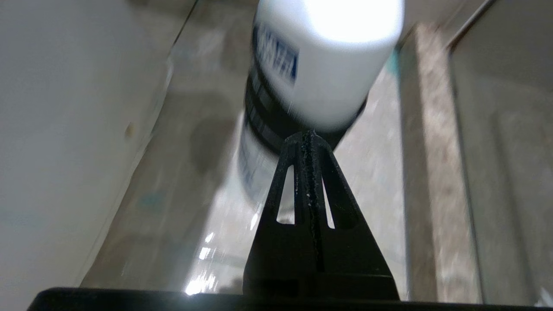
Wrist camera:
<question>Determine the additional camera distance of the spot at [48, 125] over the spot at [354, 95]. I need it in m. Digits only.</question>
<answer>0.053</answer>
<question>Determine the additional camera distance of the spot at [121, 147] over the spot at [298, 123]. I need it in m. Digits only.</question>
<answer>0.127</answer>
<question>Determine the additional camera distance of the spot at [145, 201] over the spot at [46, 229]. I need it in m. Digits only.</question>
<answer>0.089</answer>
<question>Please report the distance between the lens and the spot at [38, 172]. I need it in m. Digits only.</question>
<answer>0.183</answer>
